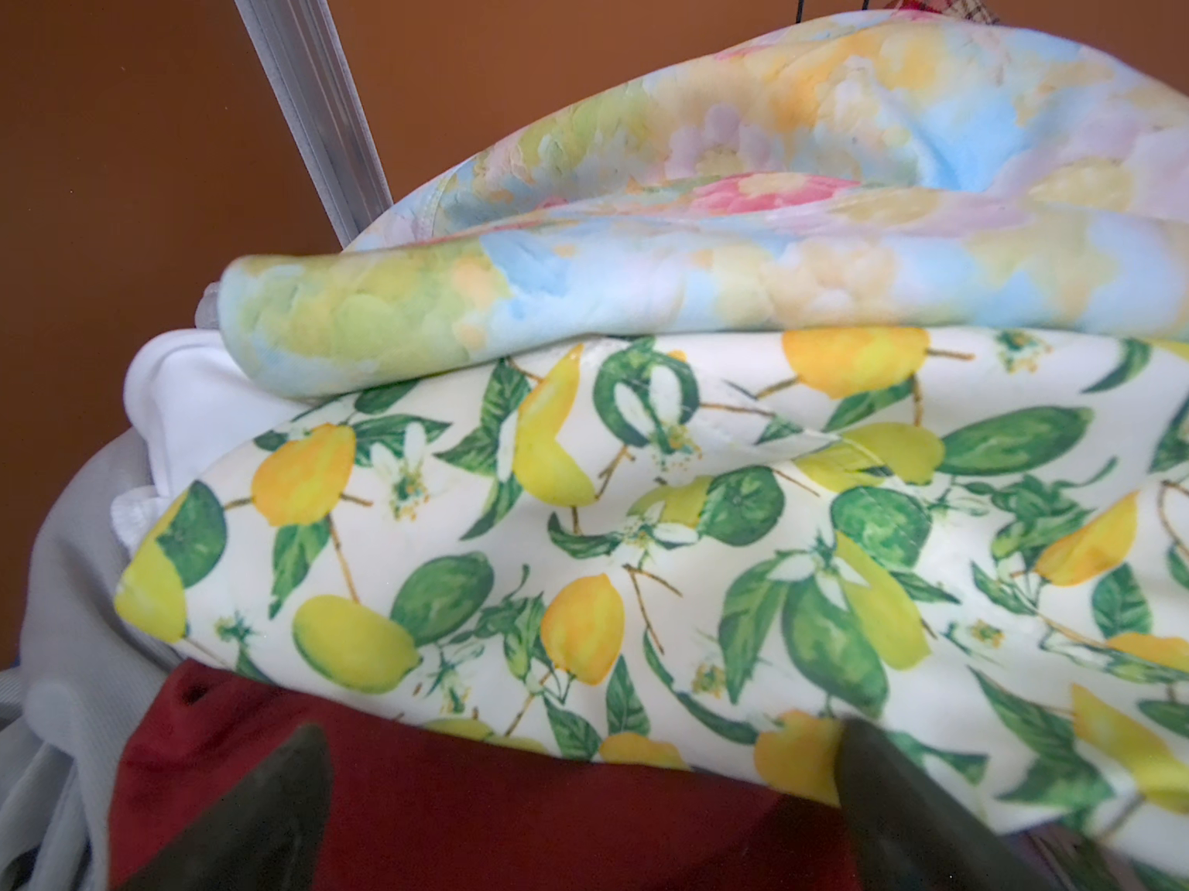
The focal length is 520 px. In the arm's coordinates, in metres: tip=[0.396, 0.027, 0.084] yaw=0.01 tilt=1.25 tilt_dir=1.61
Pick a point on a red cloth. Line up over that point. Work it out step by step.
Red cloth: at (471, 833)
Where the gripper would land: (593, 805)
Error right in the picture ≈ -0.027 m
Error up in the picture ≈ -0.005 m
Picture right, in the arm's axes = (cos(yaw), sin(yaw)) = (cos(0.01), sin(0.01)) = (1.000, 0.010)
Picture up, in the arm's axes = (-sin(yaw), cos(yaw)) = (-0.010, 1.000)
Move = error right · picture right + error up · picture up = -0.027 · (1.000, 0.010) + (-0.005) · (-0.010, 1.000) = (-0.027, -0.005) m
New position = tip + move = (0.396, 0.027) + (-0.027, -0.005) = (0.369, 0.022) m
Length of the move = √((-0.027)² + (-0.005)²) = 0.027 m
Lined up before the move (within 0.02 m)? 0.027 ≥ 0.02, so no
